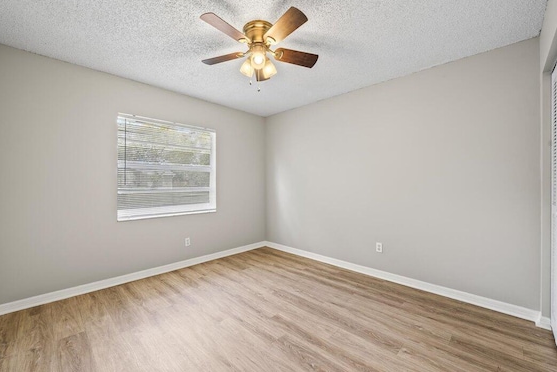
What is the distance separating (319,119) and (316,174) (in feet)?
2.77

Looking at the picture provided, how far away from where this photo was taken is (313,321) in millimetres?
2145

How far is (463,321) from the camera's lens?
2.18m

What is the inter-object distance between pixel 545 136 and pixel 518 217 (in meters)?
0.72

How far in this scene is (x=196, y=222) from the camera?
3.64 meters

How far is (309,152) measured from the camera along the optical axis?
13.0 feet

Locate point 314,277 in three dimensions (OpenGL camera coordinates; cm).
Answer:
(45, -117, -315)

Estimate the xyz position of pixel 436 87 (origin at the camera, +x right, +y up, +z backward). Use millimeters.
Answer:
(1697, 1061, -2753)

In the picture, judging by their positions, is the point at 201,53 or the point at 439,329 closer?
the point at 439,329

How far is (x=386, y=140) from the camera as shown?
10.2ft

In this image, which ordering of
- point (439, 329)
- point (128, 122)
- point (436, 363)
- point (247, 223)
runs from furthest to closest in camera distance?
1. point (247, 223)
2. point (128, 122)
3. point (439, 329)
4. point (436, 363)

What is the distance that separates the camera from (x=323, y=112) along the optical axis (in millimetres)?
3777

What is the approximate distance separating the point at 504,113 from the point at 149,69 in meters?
3.61

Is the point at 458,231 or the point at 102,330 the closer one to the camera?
the point at 102,330

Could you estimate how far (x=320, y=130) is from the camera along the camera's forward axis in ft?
12.5

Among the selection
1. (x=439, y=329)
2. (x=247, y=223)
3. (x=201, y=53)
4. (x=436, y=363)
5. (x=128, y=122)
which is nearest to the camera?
(x=436, y=363)

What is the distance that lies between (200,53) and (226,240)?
8.98 feet

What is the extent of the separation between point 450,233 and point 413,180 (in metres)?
0.67

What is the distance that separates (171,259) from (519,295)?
379cm

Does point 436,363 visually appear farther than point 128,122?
No

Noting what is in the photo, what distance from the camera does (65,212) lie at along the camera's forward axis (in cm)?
249

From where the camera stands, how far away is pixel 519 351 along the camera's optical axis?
70.9 inches

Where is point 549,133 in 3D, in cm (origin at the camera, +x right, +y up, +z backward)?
(219, 42, -210)
